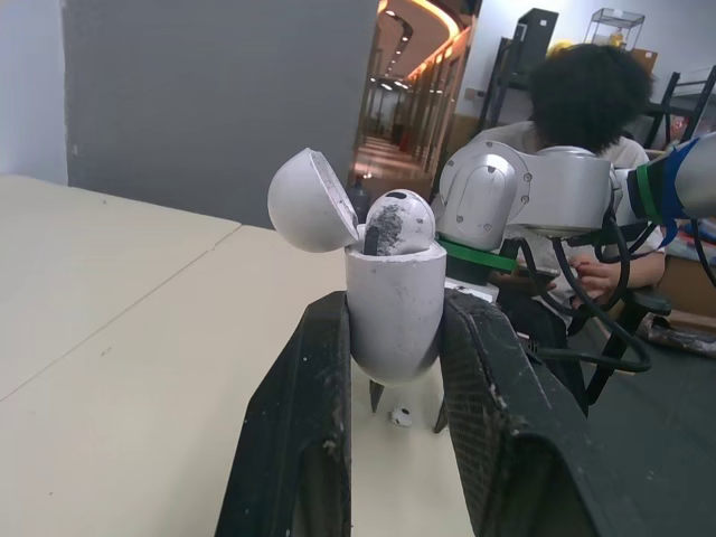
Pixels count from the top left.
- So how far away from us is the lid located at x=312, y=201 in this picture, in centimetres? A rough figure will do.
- about 8 centimetres
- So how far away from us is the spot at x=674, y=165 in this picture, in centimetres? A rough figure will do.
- about 30 centimetres
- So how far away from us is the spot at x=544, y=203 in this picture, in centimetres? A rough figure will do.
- about 28 centimetres
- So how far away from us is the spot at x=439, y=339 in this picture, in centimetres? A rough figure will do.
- about 9 centimetres
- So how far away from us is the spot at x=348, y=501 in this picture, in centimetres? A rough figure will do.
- about 6 centimetres
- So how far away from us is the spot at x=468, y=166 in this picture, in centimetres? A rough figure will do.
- about 29 centimetres
